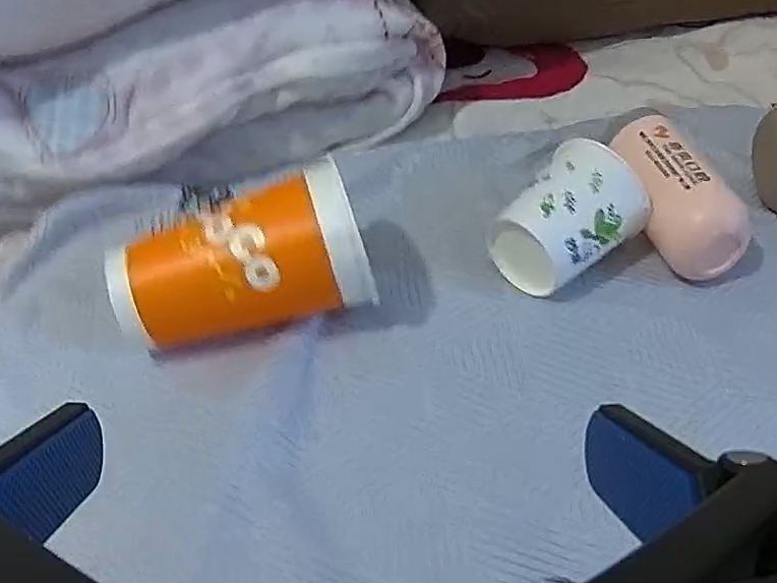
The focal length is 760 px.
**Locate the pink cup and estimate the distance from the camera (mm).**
(694, 212), 402 mm

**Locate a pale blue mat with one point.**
(429, 420)

